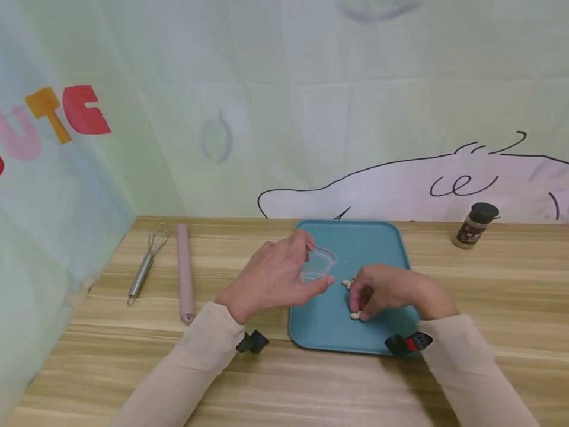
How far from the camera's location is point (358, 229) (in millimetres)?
634

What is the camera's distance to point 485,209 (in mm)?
559

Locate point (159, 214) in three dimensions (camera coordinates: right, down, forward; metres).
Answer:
(-0.308, 0.004, 0.689)

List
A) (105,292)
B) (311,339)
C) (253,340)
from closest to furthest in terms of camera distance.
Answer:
(253,340)
(311,339)
(105,292)

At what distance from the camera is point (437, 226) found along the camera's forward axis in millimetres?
658

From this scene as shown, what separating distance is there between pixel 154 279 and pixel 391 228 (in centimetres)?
51.0

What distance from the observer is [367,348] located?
47.0 cm

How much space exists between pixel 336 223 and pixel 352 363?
0.973 feet

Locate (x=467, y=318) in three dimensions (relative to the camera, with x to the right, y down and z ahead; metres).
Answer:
(0.226, 0.145, 0.382)

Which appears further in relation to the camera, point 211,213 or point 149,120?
point 211,213

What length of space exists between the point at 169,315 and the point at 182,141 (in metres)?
0.358

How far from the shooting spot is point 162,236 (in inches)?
24.98

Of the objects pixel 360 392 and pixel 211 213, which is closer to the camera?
pixel 360 392

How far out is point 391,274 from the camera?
43.5 centimetres

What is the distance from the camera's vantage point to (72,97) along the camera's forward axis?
472 mm

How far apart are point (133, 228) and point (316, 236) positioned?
0.431 metres

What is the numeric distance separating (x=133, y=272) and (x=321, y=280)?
409mm

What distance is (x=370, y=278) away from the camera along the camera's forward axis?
465 millimetres

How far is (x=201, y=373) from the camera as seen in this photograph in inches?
12.99

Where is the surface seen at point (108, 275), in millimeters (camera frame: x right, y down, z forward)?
(-366, 144, 574)

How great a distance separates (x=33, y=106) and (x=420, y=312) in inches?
25.60

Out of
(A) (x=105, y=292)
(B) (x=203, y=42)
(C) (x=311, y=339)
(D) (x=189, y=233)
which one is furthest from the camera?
(D) (x=189, y=233)

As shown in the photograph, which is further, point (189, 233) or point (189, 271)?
point (189, 233)
